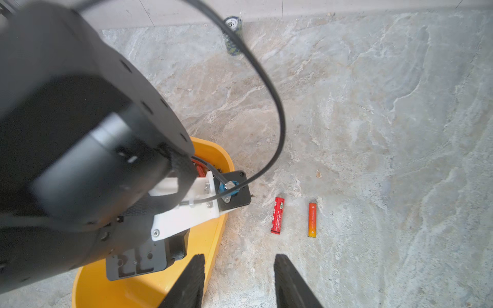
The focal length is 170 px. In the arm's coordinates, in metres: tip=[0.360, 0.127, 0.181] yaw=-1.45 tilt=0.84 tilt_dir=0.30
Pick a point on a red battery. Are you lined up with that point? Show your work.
Red battery: at (280, 201)
Spot straight below the gripper: (262, 244)
Error right in the picture: about 0.028 m
Error up in the picture: about 0.055 m
Picture right, in the arm's axes = (cos(yaw), sin(yaw)) = (cos(-1.45), sin(-1.45)) = (0.121, -0.993)
Picture up, in the arm's axes = (-sin(yaw), cos(yaw)) = (0.993, 0.121)
Move = error right * picture right + error up * picture up = 0.028 * (0.121, -0.993) + 0.055 * (0.993, 0.121) = (0.058, -0.021) m
Goal = tip + move = (0.360, 0.127) + (0.058, -0.021) = (0.418, 0.106) m
Length of the move = sqrt(0.058^2 + (-0.021)^2) = 0.062 m
Lined up (within 0.02 m)? 0.062 >= 0.02, so no
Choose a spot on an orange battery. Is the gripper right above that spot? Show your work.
Orange battery: at (312, 207)
Spot straight below the gripper: (262, 244)
Error right in the picture: about 0.072 m
Error up in the picture: about 0.048 m
Picture right, in the arm's axes = (cos(yaw), sin(yaw)) = (cos(-1.45), sin(-1.45)) = (0.121, -0.993)
Picture up, in the arm's axes = (-sin(yaw), cos(yaw)) = (0.993, 0.121)
Move = error right * picture right + error up * picture up = 0.072 * (0.121, -0.993) + 0.048 * (0.993, 0.121) = (0.056, -0.066) m
Goal = tip + move = (0.360, 0.127) + (0.056, -0.066) = (0.416, 0.061) m
Length of the move = sqrt(0.056^2 + (-0.066)^2) = 0.087 m
Lined up (within 0.02 m)? 0.087 >= 0.02, so no
